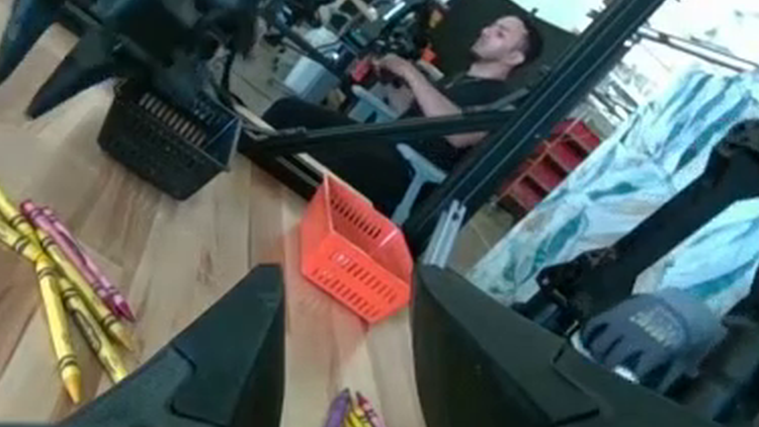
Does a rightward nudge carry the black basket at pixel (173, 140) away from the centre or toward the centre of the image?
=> toward the centre
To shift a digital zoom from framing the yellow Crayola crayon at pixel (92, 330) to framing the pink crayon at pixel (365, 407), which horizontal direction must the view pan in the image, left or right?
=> right
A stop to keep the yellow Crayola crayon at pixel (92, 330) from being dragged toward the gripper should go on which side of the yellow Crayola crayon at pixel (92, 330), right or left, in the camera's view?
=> right
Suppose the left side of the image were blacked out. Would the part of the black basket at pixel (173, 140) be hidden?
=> yes
